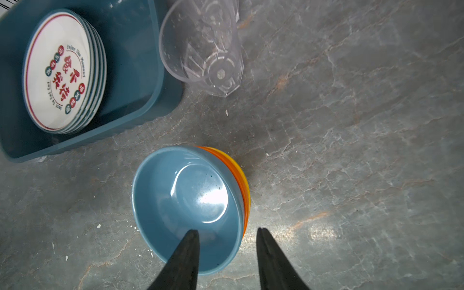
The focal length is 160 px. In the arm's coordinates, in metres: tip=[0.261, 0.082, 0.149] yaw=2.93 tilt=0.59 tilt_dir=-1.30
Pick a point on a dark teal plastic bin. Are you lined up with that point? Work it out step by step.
Dark teal plastic bin: pixel (142, 96)
Where the gripper would land: (238, 213)
Offset right in the image ≈ -0.187 m
Offset up in the image ≈ 0.136 m
Image right, in the arm's axes = (cos(yaw), sin(yaw)) = (cos(2.93), sin(2.93)) = (-0.978, 0.210)
Image up, in the arm's axes = (-sin(yaw), cos(yaw)) = (-0.210, -0.978)
Move = offset right × image right + offset up × image up = -0.187 × (-0.978, 0.210) + 0.136 × (-0.210, -0.978) = (0.154, -0.172) m
Goal = tip + move = (0.261, 0.082) + (0.154, -0.172) = (0.415, -0.090) m
Distance to move = √(0.154² + (-0.172)²) = 0.231 m
Lined up (within 0.02 m)? 0.231 ≥ 0.02, so no
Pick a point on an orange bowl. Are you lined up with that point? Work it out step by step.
Orange bowl: pixel (234, 167)
Where the gripper would land: (238, 213)
Offset right in the image ≈ -0.009 m
Offset up in the image ≈ 0.032 m
Image right, in the arm's axes = (cos(yaw), sin(yaw)) = (cos(2.93), sin(2.93)) = (-0.978, 0.210)
Image up, in the arm's axes = (-sin(yaw), cos(yaw)) = (-0.210, -0.978)
Move = offset right × image right + offset up × image up = -0.009 × (-0.978, 0.210) + 0.032 × (-0.210, -0.978) = (0.002, -0.033) m
Goal = tip + move = (0.261, 0.082) + (0.002, -0.033) = (0.263, 0.049) m
Distance to move = √(0.002² + (-0.033)²) = 0.033 m
Lined up (within 0.02 m)? 0.033 ≥ 0.02, so no
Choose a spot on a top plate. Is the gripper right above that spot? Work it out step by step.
Top plate: pixel (57, 61)
Where the gripper would land: (238, 213)
Offset right in the image ≈ -0.365 m
Offset up in the image ≈ 0.208 m
Image right, in the arm's axes = (cos(yaw), sin(yaw)) = (cos(2.93), sin(2.93)) = (-0.978, 0.210)
Image up, in the arm's axes = (-sin(yaw), cos(yaw)) = (-0.210, -0.978)
Move = offset right × image right + offset up × image up = -0.365 × (-0.978, 0.210) + 0.208 × (-0.210, -0.978) = (0.313, -0.280) m
Goal = tip + move = (0.261, 0.082) + (0.313, -0.280) = (0.574, -0.198) m
Distance to move = √(0.313² + (-0.280)²) = 0.420 m
Lined up (within 0.02 m)? 0.420 ≥ 0.02, so no
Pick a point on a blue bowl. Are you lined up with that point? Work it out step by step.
Blue bowl: pixel (186, 189)
Where the gripper would land: (238, 213)
Offset right in the image ≈ -0.068 m
Offset up in the image ≈ 0.006 m
Image right, in the arm's axes = (cos(yaw), sin(yaw)) = (cos(2.93), sin(2.93)) = (-0.978, 0.210)
Image up, in the arm's axes = (-sin(yaw), cos(yaw)) = (-0.210, -0.978)
Move = offset right × image right + offset up × image up = -0.068 × (-0.978, 0.210) + 0.006 × (-0.210, -0.978) = (0.065, -0.020) m
Goal = tip + move = (0.261, 0.082) + (0.065, -0.020) = (0.326, 0.062) m
Distance to move = √(0.065² + (-0.020)²) = 0.068 m
Lined up (within 0.02 m)? 0.068 ≥ 0.02, so no
